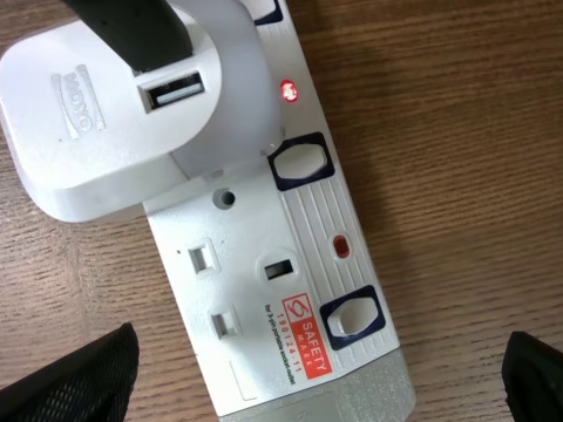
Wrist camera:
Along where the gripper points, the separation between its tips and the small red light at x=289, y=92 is 5.2 centimeters.
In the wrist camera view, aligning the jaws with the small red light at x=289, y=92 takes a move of 1.0 centimeters left and 5.5 centimeters up.
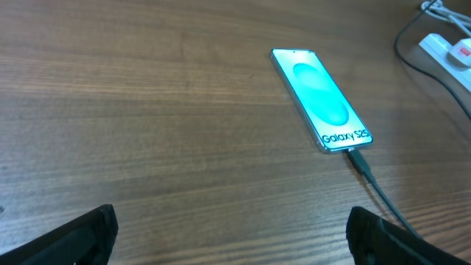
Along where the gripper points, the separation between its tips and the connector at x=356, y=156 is 13.0 centimeters.
